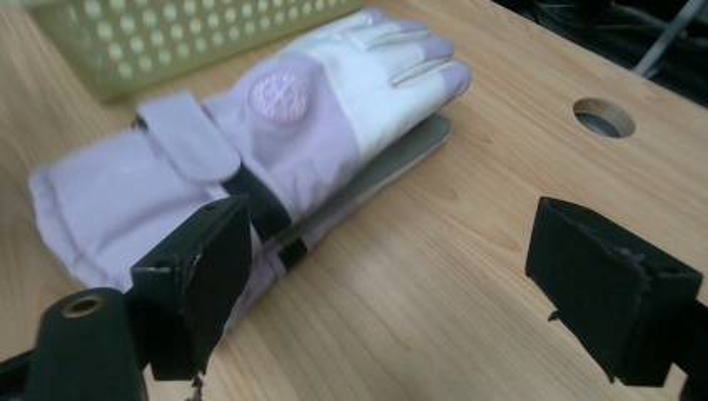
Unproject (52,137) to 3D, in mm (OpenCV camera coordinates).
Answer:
(-212, -44, 254)

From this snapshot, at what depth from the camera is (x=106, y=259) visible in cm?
13.8

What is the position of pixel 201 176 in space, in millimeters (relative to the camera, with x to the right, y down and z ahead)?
(-63, -10, 151)

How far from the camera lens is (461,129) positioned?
0.932 ft

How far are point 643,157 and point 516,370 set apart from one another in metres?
0.208

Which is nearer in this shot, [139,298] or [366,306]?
[139,298]

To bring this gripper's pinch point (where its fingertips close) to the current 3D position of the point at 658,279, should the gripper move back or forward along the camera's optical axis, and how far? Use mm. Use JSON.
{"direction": "back", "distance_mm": 53}

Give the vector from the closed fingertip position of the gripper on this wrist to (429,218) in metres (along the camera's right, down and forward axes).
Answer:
(0.040, 0.005, 0.121)

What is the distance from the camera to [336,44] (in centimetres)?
20.8

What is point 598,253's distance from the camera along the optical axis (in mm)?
70

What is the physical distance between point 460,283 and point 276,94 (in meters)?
0.144

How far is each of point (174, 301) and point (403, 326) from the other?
15.0 centimetres

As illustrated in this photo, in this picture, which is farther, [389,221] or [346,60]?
[389,221]

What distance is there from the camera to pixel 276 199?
15.6cm

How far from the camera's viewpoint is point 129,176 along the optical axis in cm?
16.2

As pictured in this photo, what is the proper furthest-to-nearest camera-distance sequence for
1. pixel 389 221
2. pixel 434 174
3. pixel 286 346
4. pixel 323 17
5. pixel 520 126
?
pixel 323 17
pixel 520 126
pixel 434 174
pixel 389 221
pixel 286 346

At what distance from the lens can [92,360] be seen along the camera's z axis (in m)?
0.048

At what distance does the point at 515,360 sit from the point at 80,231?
21.1 cm

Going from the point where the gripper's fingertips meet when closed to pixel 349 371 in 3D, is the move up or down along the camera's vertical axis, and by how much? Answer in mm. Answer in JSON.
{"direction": "down", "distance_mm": 78}

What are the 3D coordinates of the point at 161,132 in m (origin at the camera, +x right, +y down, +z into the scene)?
(-0.088, -0.031, 0.165)

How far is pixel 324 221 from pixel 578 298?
145 millimetres

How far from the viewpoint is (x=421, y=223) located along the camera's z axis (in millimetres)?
231

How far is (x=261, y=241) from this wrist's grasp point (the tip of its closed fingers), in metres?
0.066

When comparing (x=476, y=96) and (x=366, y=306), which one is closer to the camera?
(x=366, y=306)

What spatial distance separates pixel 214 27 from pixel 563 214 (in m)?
0.298

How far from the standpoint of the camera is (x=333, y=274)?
20.7cm

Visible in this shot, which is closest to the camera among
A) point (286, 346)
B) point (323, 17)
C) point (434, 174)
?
point (286, 346)
